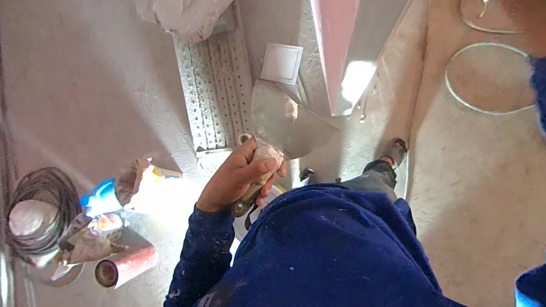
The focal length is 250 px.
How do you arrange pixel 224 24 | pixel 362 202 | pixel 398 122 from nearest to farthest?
pixel 362 202 → pixel 224 24 → pixel 398 122

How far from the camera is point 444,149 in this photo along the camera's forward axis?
1.312 meters

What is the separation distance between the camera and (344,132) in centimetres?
141.4

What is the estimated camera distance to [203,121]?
4.806 feet

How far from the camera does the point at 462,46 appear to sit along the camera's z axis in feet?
4.264

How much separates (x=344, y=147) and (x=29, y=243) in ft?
6.740

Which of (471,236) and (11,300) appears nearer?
(471,236)

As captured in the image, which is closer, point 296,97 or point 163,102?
point 296,97

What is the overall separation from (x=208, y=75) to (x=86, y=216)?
3.415ft

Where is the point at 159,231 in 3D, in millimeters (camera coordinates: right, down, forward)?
(-765, 528, 1665)

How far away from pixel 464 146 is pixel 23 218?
2.591 meters

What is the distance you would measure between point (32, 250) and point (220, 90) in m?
1.614

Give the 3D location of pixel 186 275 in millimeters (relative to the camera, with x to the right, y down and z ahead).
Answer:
(-138, 195, 394)

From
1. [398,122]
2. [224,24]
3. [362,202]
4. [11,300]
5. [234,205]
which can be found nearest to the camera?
[234,205]

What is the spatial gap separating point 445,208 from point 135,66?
2.155 metres

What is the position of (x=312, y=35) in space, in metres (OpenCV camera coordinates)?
(0.238, -0.717, 1.495)

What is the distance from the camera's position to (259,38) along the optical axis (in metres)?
1.530

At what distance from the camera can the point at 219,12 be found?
1.136 metres

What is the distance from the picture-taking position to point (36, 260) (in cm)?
159.1

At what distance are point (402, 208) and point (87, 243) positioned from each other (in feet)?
4.977

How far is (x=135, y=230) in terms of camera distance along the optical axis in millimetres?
1589

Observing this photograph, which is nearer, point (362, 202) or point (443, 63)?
point (362, 202)

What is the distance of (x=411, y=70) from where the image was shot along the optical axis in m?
1.346
